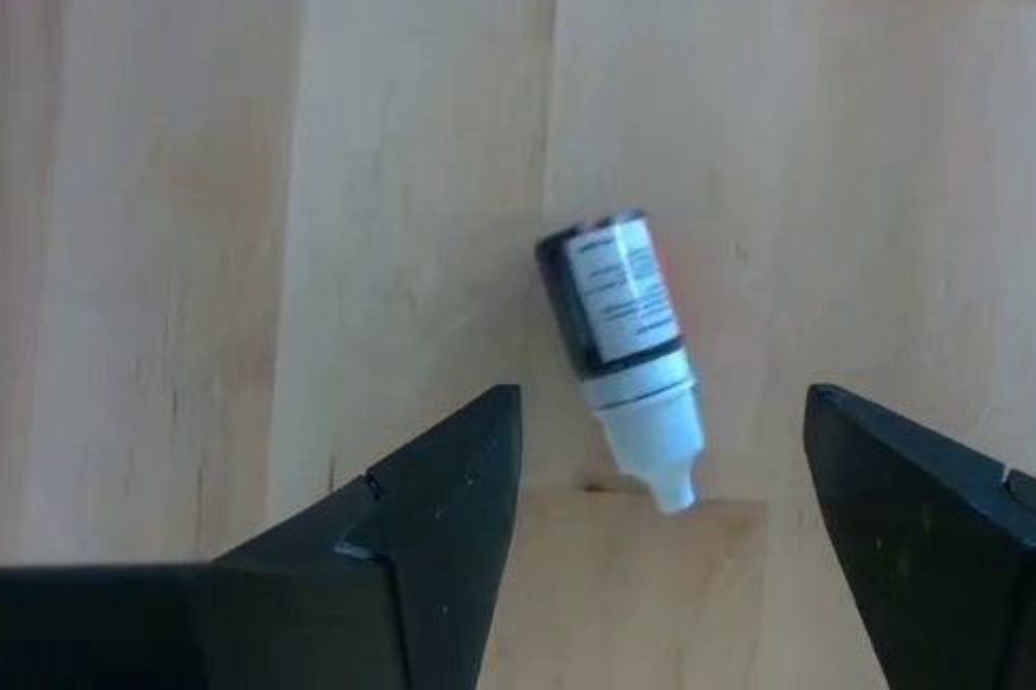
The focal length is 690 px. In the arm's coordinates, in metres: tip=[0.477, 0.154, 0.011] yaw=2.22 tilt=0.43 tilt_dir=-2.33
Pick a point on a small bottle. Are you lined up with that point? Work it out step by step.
Small bottle: at (597, 257)
Where the gripper would land: (683, 424)
Offset right in the picture: about -0.013 m
Offset up in the picture: about 0.026 m
Picture right, in the arm's axes = (cos(yaw), sin(yaw)) = (cos(2.22), sin(2.22)) = (-0.605, 0.797)
Picture up, in the arm's axes = (-sin(yaw), cos(yaw)) = (-0.797, -0.605)
Move = offset right * picture right + offset up * picture up = -0.013 * (-0.605, 0.797) + 0.026 * (-0.797, -0.605) = (-0.013, -0.026) m
Goal = tip + move = (0.477, 0.154) + (-0.013, -0.026) = (0.464, 0.128) m
Distance to move = sqrt((-0.013)^2 + (-0.026)^2) = 0.029 m
Lined up (within 0.02 m)? 0.029 >= 0.02, so no
